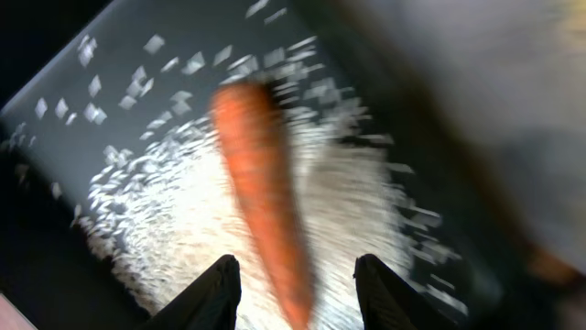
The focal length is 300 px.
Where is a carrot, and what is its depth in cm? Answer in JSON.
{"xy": [247, 118], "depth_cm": 12.6}
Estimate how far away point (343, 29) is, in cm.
14.2
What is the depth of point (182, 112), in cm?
15.2
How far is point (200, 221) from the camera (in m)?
0.16
